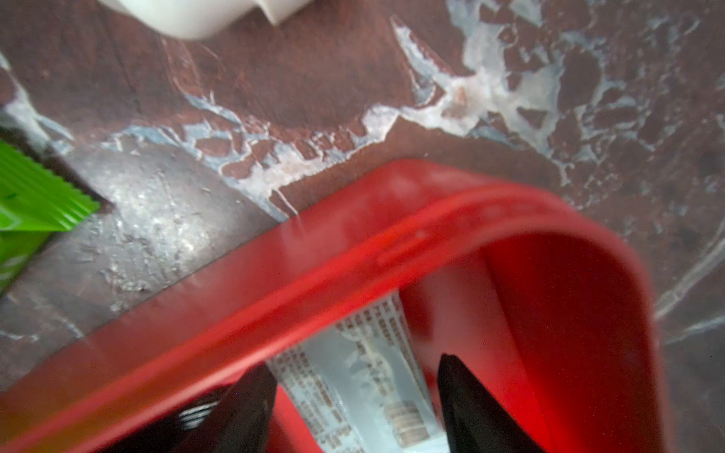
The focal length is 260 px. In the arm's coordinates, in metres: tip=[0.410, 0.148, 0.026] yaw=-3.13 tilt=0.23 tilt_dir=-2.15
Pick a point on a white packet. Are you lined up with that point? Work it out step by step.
White packet: at (372, 372)
Where the gripper would land: (357, 368)
Error right in the image ≈ 0.004 m
Error up in the image ≈ 0.005 m
Image right, in the arm's axes = (cos(yaw), sin(yaw)) = (cos(-3.13), sin(-3.13)) = (-1.000, -0.012)
Image up, in the arm's axes = (-sin(yaw), cos(yaw)) = (0.012, -1.000)
Move = error right × image right + error up × image up = 0.004 × (-1.000, -0.012) + 0.005 × (0.012, -1.000) = (-0.004, -0.005) m
New position = tip + move = (0.410, 0.148) + (-0.004, -0.005) = (0.406, 0.143) m
Distance to move = √((-0.004)² + (-0.005)²) = 0.006 m
Lined up (within 0.02 m)? 0.006 < 0.02, so yes
